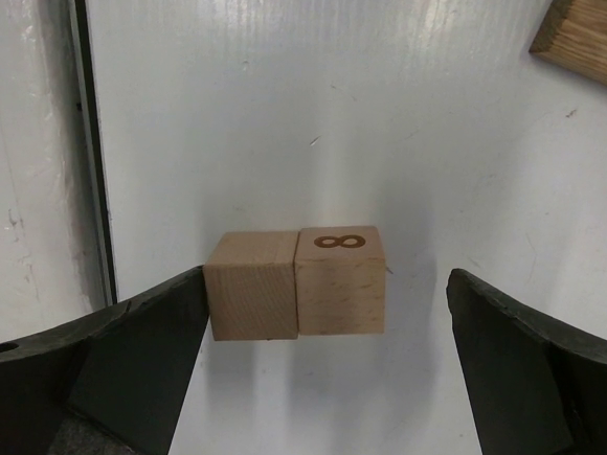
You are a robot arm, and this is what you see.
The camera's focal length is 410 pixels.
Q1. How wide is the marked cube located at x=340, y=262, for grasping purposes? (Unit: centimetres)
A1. 2.9

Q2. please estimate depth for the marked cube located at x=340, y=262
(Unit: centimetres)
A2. 13.2

